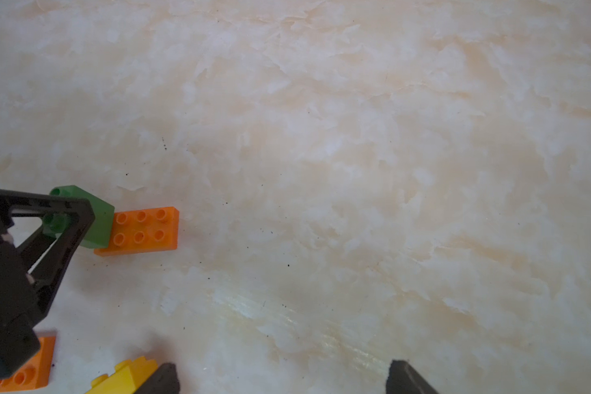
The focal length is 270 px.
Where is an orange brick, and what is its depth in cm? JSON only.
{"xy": [144, 229], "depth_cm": 21.5}
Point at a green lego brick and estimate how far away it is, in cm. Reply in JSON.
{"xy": [55, 221], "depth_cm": 16.8}
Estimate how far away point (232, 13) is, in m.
0.305
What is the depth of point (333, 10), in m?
0.294
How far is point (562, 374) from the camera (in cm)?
17.3
